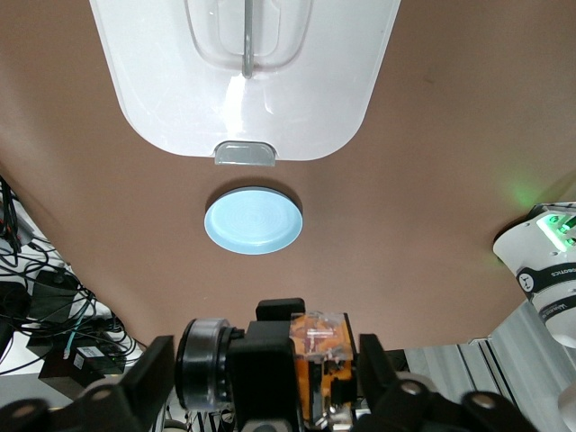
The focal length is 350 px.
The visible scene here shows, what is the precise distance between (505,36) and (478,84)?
0.217 feet

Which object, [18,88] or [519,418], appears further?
[18,88]

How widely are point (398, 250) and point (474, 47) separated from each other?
0.456m

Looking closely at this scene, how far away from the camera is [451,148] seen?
585mm

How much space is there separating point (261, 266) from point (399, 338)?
0.678 meters

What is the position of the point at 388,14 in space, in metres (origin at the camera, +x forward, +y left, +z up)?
(0.281, -0.080, 0.165)

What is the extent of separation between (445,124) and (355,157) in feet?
0.485

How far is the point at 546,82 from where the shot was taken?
0.504m

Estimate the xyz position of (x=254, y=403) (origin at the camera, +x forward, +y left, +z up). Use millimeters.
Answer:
(135, 14, -73)

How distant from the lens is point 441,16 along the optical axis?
425 millimetres

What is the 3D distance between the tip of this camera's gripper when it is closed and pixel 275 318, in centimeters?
1.7

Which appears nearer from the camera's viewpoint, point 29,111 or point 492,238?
point 29,111

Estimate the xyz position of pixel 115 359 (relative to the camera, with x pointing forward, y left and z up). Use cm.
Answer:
(107.5, 54.2, -44.3)

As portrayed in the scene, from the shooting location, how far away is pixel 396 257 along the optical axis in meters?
0.822

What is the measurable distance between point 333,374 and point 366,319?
3.230 feet

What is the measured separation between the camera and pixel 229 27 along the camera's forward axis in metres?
0.279

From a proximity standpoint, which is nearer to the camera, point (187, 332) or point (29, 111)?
point (187, 332)

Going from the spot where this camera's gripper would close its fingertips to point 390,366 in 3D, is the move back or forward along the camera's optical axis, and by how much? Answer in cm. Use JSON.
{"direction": "back", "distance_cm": 4.1}

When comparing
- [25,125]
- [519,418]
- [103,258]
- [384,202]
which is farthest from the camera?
[103,258]

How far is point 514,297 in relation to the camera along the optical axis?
40.74 inches

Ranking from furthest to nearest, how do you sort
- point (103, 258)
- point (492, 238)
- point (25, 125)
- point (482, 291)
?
point (482, 291)
point (492, 238)
point (103, 258)
point (25, 125)

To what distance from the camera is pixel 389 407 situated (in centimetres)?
9.8

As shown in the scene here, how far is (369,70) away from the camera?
0.315 m

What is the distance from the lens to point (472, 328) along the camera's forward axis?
119.0 cm

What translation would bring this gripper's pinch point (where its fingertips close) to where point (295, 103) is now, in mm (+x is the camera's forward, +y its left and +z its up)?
(168, -16, 169)

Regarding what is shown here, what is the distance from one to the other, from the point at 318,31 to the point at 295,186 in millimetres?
353

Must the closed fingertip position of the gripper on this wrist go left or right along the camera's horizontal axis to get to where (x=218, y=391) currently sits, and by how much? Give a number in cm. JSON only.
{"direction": "left", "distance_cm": 1.8}
